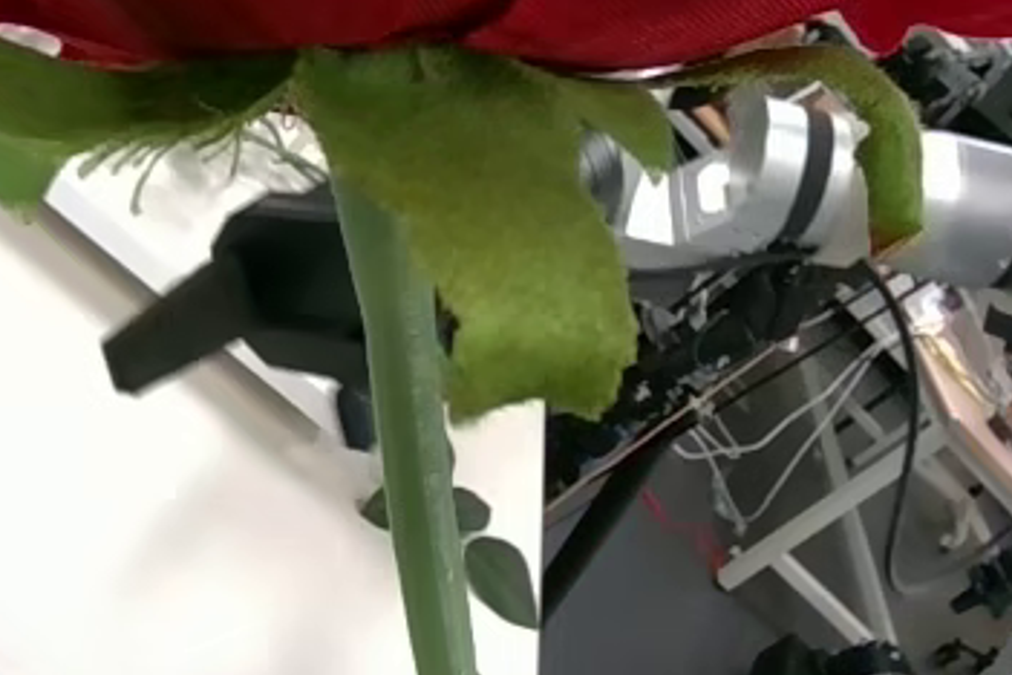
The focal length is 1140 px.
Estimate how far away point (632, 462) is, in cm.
122.0
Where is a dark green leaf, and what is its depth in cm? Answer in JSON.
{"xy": [491, 572], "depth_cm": 73.8}
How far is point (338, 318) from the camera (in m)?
0.36
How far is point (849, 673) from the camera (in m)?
2.49
